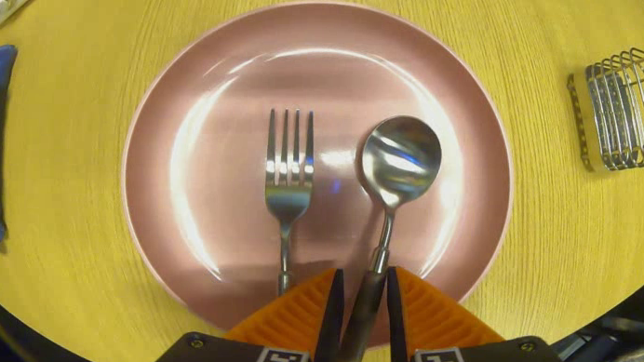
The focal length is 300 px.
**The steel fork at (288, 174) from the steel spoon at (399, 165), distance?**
5.9 centimetres

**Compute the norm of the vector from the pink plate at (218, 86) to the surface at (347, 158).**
8.6 centimetres

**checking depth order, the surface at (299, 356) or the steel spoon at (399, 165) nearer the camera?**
the surface at (299, 356)

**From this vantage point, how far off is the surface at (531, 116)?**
18.2 centimetres

